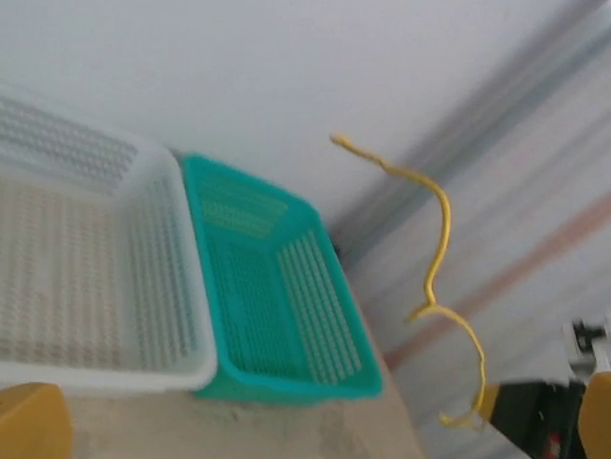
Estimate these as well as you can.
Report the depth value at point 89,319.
About 57 cm.
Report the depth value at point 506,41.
About 88 cm.
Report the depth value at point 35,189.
About 63 cm.
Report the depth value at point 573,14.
About 87 cm.
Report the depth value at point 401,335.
About 100 cm.
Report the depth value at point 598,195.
About 81 cm.
